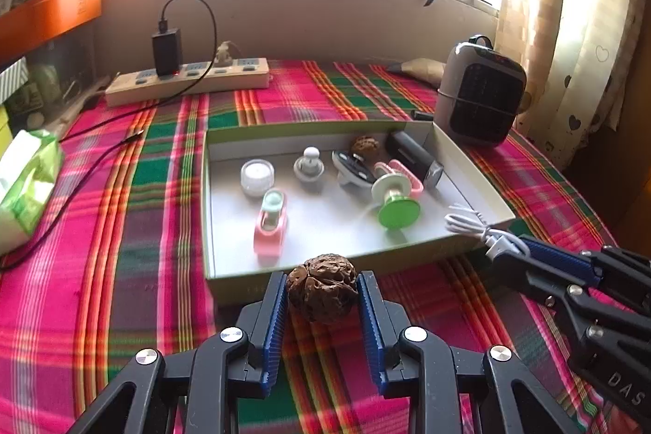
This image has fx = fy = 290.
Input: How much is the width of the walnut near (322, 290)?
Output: approx. 1.1 inches
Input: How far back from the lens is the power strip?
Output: approx. 12.5 inches
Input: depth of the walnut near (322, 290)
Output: approx. 3.8 inches
